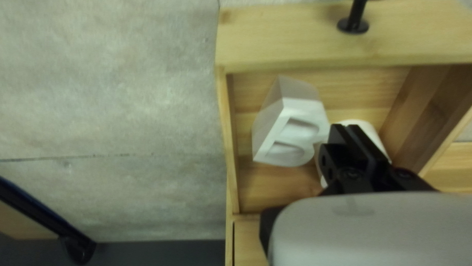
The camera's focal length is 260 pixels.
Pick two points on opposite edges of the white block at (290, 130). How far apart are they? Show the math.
Actual span ≈ 7.4 cm
Edge pixels: (280, 166), (304, 82)
Span in the image = sqrt((304 - 280)^2 + (166 - 82)^2) = 87 px
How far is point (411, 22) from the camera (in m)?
0.15
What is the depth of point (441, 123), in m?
0.18
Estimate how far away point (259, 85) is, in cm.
22.0
